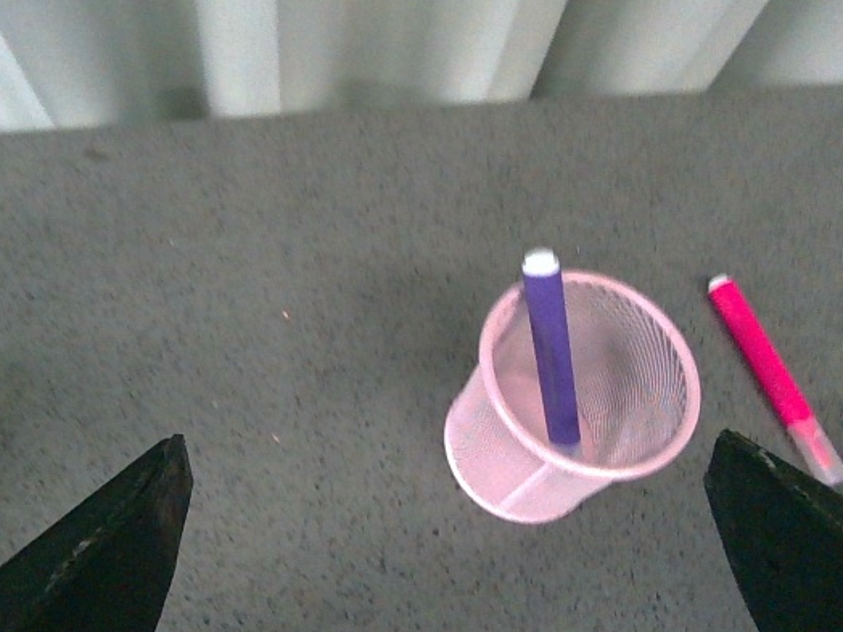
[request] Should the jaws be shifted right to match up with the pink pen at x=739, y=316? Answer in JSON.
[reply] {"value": true}
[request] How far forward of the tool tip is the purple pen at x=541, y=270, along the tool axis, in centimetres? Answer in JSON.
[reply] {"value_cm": 15.3}
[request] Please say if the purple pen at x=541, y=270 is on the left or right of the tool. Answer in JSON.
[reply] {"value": "right"}
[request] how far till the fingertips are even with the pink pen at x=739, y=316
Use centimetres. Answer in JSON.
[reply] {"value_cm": 27.0}
